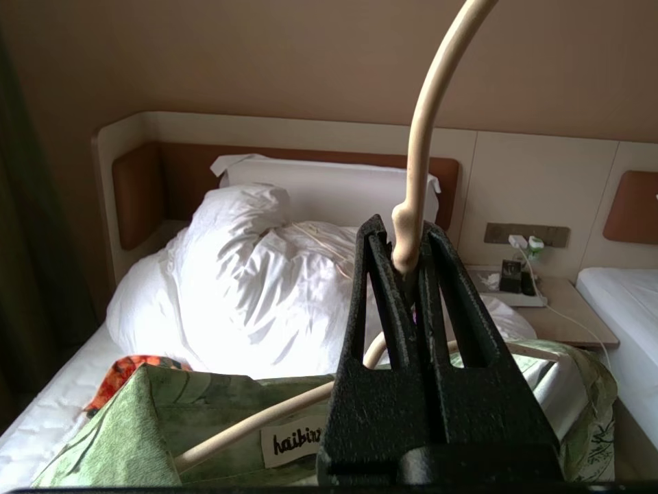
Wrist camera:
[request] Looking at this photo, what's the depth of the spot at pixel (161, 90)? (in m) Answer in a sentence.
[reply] Measured from the camera, the spot at pixel (161, 90) is 1.632 meters away.
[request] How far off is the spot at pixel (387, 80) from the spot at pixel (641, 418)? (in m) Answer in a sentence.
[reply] distance from the spot at pixel (641, 418) to the spot at pixel (387, 80) is roughly 1.404 meters
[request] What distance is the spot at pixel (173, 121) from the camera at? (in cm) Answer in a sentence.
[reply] From where the picture was taken, the spot at pixel (173, 121) is about 158.6 centimeters away.
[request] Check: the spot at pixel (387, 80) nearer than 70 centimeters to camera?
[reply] No
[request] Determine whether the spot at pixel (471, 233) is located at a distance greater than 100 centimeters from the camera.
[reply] Yes
